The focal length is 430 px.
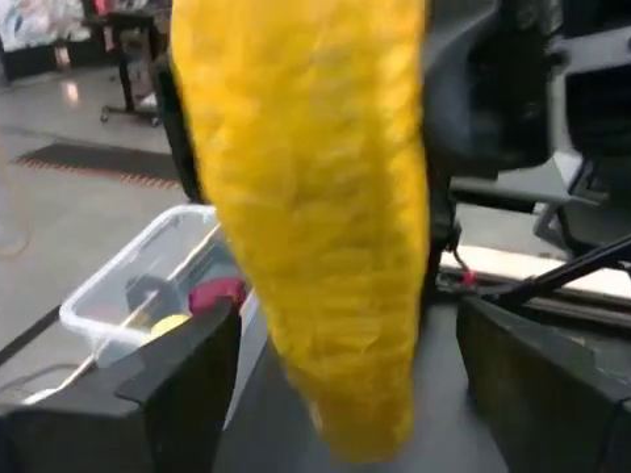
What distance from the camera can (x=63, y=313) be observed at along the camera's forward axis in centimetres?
41.5

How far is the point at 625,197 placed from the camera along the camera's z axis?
5.654ft

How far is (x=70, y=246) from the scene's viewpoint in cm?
244.2

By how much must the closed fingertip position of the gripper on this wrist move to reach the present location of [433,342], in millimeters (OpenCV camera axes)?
(158, 131, 496)

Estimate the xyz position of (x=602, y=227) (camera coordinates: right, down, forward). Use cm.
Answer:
(102.9, -3.0, 152.1)

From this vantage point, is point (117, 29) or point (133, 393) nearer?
point (133, 393)

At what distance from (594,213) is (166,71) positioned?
1823mm

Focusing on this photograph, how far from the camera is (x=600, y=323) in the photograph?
2.101 ft

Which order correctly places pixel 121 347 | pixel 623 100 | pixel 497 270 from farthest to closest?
pixel 497 270
pixel 121 347
pixel 623 100

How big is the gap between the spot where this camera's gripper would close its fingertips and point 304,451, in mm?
410

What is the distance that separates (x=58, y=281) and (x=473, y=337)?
246.0 centimetres

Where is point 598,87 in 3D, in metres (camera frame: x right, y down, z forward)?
(0.087, -0.046, 0.131)

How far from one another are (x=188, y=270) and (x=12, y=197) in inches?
120.64

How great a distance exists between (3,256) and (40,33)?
4.062 m

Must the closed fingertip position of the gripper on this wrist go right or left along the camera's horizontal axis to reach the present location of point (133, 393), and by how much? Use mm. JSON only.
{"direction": "left", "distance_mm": 35}

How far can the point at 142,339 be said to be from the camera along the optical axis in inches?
15.32

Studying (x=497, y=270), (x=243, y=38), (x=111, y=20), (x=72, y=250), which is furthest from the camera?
(x=111, y=20)

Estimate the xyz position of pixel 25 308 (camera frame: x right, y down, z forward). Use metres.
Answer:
(-1.362, 0.337, 1.968)

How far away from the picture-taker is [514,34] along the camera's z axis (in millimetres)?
116

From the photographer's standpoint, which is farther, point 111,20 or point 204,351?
point 111,20

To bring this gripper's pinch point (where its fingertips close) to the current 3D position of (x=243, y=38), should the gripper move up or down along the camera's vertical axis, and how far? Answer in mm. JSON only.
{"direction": "up", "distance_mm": 45}

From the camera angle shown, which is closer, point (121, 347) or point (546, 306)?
point (121, 347)

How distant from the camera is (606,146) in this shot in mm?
133

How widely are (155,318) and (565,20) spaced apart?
566 millimetres

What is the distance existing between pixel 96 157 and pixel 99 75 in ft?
9.117

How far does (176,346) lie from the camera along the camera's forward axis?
76 millimetres

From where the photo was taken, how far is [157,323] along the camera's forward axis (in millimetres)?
574
